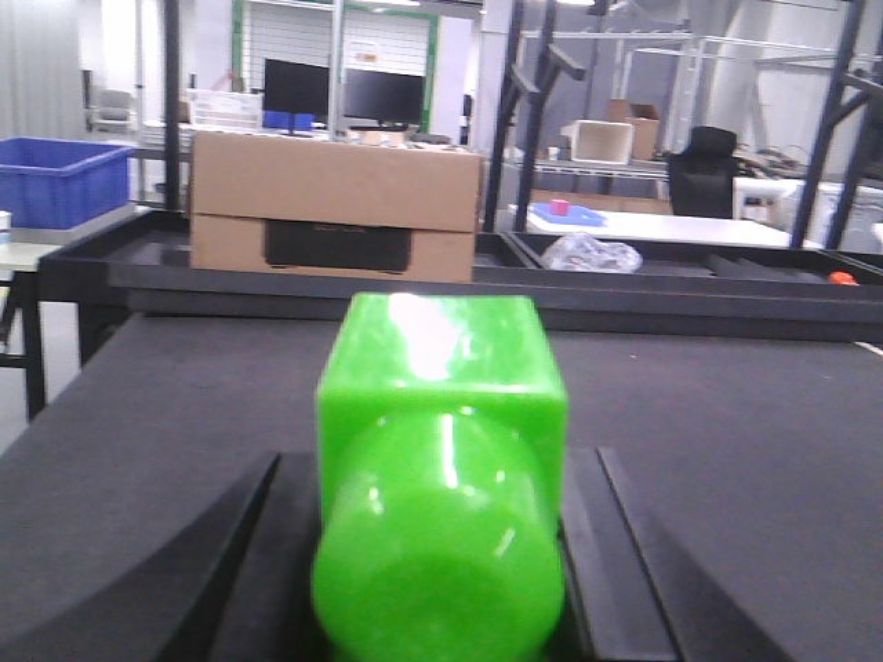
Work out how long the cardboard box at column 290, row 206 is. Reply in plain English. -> In real life, the cardboard box at column 290, row 206 is about 1.4 ft long.
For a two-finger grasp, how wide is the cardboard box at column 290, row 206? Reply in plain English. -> The width across the cardboard box at column 290, row 206 works out to 0.7 ft.
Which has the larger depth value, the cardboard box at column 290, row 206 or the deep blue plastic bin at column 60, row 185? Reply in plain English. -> Checking the cardboard box at column 290, row 206 against the deep blue plastic bin at column 60, row 185, the farther from the camera turns out to be the deep blue plastic bin.
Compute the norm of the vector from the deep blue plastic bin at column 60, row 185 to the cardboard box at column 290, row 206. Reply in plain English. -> The real-world distance between the deep blue plastic bin at column 60, row 185 and the cardboard box at column 290, row 206 is approximately 2.5 ft.
